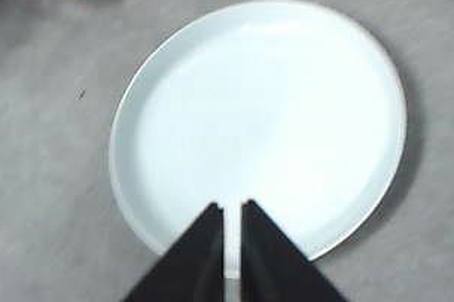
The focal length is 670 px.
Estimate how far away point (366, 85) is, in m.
0.410
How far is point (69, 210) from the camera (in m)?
0.436
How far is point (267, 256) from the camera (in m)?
0.098
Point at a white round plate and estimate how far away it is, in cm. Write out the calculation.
Pixel: (271, 101)
Edges: (110, 170), (404, 101)
Apparent size = sqrt((404 - 110)^2 + (170 - 101)^2) = 302 px
Actual size ≈ 18.5 cm
Distance = focal length * actual size / apparent size = 670 * 18.5 / 302 = 41.0 cm
